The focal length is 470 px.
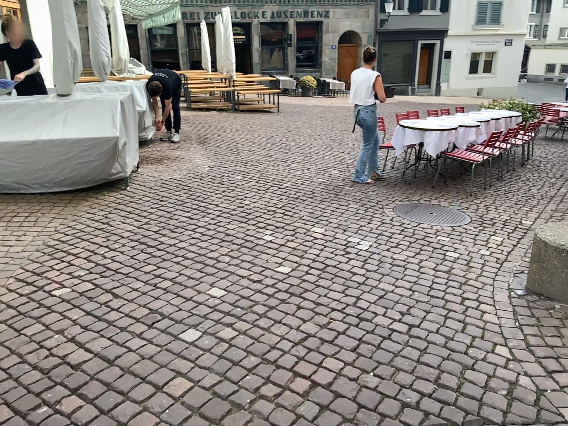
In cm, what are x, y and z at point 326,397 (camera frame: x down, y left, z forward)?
(80, -20, 206)

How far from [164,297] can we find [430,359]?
1.54 m

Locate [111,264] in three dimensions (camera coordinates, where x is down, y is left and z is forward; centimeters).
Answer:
(35, 117, 329)

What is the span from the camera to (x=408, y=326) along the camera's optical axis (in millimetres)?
2668

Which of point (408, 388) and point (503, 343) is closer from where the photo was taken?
point (408, 388)

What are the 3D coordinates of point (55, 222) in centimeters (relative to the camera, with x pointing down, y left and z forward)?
(7, 194, 410)

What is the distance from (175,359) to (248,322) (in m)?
0.49

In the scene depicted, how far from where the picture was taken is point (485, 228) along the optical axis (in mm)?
4520

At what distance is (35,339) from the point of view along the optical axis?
2377 millimetres

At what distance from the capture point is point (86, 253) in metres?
3.46

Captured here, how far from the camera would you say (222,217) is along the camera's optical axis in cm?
437

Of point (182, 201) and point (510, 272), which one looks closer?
point (510, 272)

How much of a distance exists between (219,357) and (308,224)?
7.23ft

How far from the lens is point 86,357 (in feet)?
7.38

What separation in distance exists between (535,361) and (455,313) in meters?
0.54

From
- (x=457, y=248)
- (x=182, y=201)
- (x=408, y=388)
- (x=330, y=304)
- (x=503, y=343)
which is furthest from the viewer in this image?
(x=182, y=201)

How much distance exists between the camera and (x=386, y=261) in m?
3.59

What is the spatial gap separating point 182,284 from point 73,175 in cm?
242

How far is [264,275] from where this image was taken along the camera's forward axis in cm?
322

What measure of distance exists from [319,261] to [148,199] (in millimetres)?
2124

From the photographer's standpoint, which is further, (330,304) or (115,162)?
(115,162)

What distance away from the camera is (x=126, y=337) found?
2422 millimetres

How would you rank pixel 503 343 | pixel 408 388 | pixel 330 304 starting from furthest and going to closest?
pixel 330 304, pixel 503 343, pixel 408 388
